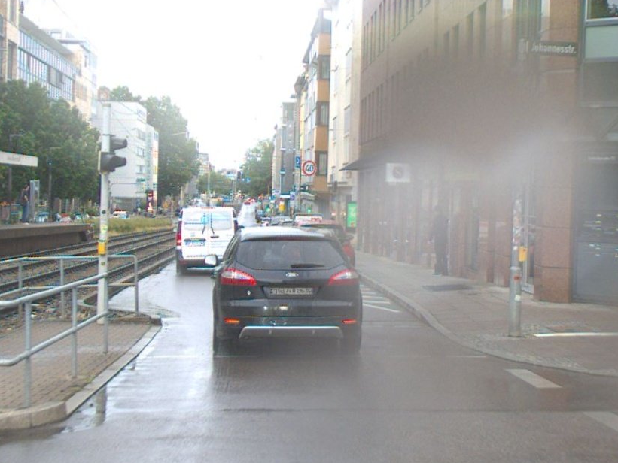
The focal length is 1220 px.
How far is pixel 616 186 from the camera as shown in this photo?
20493mm

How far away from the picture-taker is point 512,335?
53.5 ft

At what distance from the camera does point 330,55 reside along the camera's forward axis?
79.8 meters

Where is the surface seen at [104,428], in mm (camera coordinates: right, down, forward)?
(-1565, 1441, 9354)

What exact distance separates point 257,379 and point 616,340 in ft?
18.3

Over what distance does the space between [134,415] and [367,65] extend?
4703cm

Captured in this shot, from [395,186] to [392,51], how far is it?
5.15m

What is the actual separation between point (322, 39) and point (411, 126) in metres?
40.8

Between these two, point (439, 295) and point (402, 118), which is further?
point (402, 118)

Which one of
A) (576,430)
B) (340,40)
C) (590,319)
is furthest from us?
(340,40)

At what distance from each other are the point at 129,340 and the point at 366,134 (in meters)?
41.7

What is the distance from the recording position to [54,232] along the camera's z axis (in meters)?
56.0

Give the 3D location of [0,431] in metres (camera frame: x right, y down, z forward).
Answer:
(-2.27, 1.40, 9.02)

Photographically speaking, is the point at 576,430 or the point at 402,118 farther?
the point at 402,118

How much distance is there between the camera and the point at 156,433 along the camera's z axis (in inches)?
360

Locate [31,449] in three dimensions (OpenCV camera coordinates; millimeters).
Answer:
(-2125, 1591, 9402)

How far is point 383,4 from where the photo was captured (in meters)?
49.5

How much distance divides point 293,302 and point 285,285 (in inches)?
8.4

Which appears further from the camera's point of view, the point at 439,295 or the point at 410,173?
the point at 410,173

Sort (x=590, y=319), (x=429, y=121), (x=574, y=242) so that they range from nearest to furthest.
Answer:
(x=590, y=319) → (x=574, y=242) → (x=429, y=121)

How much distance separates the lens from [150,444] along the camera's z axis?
336 inches

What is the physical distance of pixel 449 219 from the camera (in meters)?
31.1

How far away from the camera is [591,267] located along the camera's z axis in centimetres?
2080
